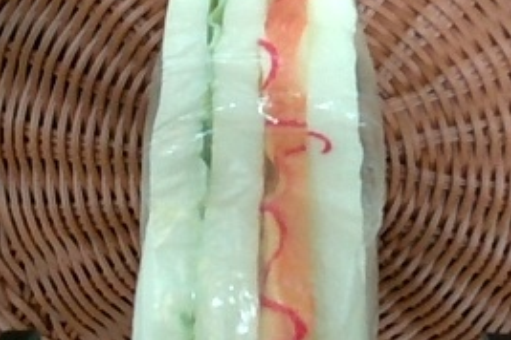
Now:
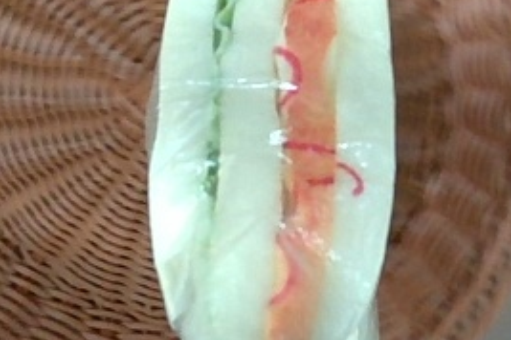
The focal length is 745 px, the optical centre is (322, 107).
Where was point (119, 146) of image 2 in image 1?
hidden
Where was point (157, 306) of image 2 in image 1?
out of view
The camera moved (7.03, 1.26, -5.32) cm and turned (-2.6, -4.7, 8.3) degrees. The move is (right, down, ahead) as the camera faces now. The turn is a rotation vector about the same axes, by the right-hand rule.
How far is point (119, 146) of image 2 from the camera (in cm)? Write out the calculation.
Match in image 1: hidden, so can't triangulate
Depth ≈ 31.6 cm
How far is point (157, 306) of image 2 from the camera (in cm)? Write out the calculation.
Match in image 1: out of view, so can't triangulate
Depth ≈ 33.1 cm
